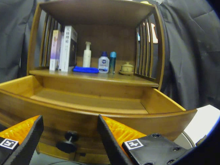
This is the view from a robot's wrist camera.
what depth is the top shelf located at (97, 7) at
It's roughly 421 millimeters from the lens.

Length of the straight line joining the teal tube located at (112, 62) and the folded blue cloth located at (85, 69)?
~170 millimeters

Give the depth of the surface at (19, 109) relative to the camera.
165 millimeters or so.

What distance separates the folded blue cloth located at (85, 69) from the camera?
About 543 millimeters from the camera.

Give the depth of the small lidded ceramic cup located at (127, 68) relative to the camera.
It's roughly 623 millimeters from the lens.

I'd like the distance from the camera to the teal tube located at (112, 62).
622 millimeters.

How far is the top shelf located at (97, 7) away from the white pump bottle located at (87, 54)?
~308 millimeters

